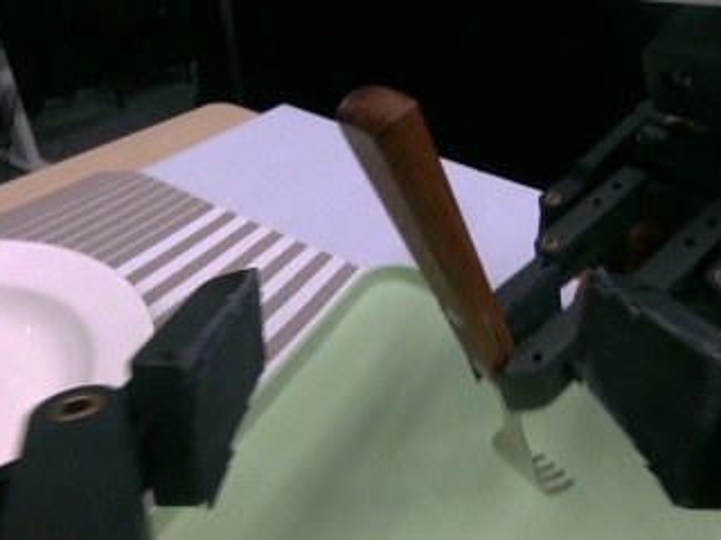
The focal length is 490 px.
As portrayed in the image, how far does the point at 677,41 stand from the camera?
0.153m

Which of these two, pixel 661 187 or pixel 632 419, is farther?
pixel 661 187

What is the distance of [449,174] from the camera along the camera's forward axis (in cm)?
49.7

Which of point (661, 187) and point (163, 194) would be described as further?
point (163, 194)

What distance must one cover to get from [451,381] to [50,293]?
0.234 m

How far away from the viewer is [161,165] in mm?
449

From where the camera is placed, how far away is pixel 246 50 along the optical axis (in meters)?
1.337

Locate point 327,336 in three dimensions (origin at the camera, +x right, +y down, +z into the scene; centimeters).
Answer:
(-2.0, 4.1, 30.4)

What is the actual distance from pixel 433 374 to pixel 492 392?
36 mm

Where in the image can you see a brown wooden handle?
[424, 212]

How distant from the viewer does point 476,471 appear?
247 millimetres

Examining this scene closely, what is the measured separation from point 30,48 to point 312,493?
2334 mm

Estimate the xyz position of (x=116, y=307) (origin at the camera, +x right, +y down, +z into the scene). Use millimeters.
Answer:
(-132, 20, 266)

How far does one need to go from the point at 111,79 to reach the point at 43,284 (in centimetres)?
233.5

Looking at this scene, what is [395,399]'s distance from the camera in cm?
27.6

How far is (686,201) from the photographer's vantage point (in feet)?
0.543

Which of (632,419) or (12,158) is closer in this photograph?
(632,419)

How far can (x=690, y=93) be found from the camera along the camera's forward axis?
0.159m
